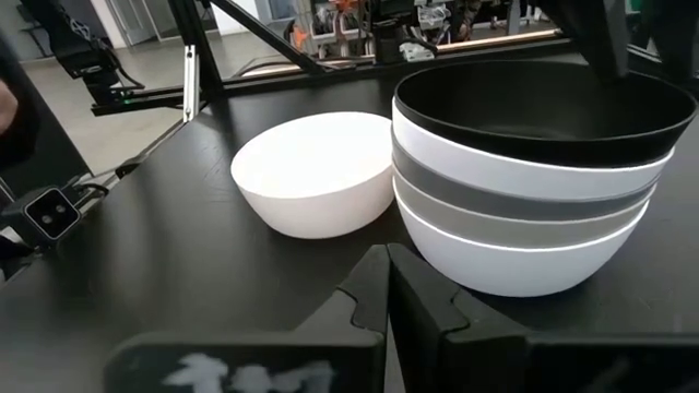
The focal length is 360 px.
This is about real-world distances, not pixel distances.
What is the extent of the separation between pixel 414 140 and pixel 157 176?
15.08 inches

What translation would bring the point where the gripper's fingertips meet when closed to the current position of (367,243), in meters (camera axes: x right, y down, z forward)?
(0.003, 0.017, 0.171)

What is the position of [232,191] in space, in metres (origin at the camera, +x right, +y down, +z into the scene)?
(-0.129, -0.009, 0.385)

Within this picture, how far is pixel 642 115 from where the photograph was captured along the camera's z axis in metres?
0.218

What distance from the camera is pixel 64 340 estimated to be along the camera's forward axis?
10.01 inches

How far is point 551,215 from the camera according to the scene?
169 millimetres

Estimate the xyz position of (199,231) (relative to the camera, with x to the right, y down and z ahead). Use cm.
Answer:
(-14.3, 3.1, 33.4)

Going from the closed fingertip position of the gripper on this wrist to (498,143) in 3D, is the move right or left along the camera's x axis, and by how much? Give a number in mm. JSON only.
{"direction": "right", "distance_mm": 58}

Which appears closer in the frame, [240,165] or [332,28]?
[240,165]

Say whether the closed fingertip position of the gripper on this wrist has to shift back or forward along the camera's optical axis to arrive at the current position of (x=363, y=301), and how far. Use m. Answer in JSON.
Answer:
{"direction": "back", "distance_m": 0.041}

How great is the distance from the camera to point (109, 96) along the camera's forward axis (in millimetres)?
732

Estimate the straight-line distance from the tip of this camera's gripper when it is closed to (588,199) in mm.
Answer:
114

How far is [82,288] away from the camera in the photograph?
0.297 metres

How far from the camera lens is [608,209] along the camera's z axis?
6.57 inches

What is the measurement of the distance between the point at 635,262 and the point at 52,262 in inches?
19.14

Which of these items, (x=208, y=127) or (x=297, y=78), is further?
(x=297, y=78)

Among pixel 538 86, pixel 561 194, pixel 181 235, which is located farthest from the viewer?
pixel 181 235

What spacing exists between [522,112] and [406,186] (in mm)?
138

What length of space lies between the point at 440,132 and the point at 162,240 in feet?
0.929

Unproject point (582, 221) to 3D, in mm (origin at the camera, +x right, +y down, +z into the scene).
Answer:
(112, 10, 169)

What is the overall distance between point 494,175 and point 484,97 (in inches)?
5.63

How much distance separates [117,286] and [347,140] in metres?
0.249

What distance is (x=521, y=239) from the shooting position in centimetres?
18.0

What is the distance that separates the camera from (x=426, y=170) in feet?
0.639

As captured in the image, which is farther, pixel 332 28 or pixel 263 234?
pixel 332 28

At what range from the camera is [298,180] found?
36.6 centimetres

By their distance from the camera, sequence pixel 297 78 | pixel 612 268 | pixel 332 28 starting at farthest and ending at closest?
pixel 332 28 → pixel 297 78 → pixel 612 268
